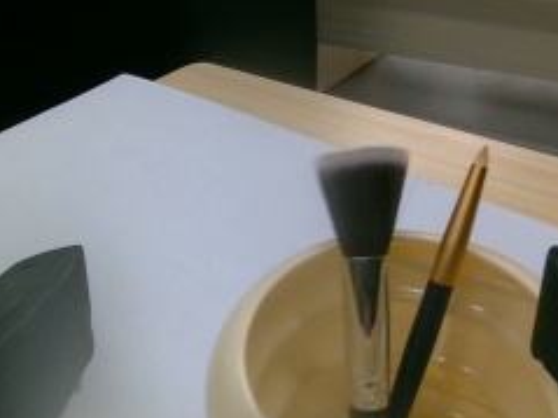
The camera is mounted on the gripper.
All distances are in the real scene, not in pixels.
| point column 80, row 206 → point column 264, row 75 length | 941 mm |
| measured depth of point column 80, row 206 | 373 mm |
| point column 52, row 307/point column 533, row 201 closer to camera | Point column 52, row 307 |
| more distant of point column 302, row 155 / point column 187, row 117 | Point column 187, row 117 |
| distant one of point column 52, row 206, point column 264, row 75 | Point column 264, row 75 |
